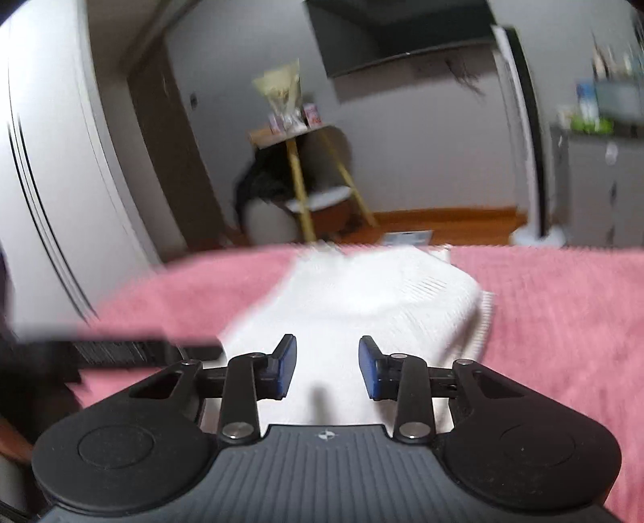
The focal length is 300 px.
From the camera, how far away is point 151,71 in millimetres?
1964

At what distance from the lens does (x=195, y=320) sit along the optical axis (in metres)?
0.38

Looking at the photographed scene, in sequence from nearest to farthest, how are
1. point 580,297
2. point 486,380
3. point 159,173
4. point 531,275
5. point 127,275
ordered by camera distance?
point 486,380
point 580,297
point 531,275
point 127,275
point 159,173

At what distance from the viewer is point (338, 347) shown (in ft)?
0.74

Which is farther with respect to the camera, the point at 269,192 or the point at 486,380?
the point at 269,192

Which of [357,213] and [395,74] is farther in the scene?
[357,213]

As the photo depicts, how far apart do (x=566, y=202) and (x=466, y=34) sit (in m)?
0.87

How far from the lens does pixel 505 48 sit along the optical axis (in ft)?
2.51

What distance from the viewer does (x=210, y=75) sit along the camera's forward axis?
5.877 feet

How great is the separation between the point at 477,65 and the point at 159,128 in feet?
8.97

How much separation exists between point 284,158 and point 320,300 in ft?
5.25

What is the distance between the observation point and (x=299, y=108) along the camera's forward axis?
4.698 feet

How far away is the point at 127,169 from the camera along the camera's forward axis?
2.44 metres

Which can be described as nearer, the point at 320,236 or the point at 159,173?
the point at 320,236

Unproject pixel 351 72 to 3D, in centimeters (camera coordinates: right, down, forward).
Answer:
(14.2, -111.5, 141.0)

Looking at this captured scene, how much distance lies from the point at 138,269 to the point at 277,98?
1.16 meters

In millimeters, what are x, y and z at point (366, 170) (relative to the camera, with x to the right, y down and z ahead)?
(240, -607, 1727)

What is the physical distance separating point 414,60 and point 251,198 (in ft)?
4.08

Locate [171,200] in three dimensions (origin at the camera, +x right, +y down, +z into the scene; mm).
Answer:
(-1681, -776, 2879)

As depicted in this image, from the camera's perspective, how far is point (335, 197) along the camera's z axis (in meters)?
1.66

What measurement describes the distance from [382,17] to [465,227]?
3.936ft

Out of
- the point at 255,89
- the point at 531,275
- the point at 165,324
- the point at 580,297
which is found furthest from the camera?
the point at 255,89

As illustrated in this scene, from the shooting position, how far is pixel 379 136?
156.8cm
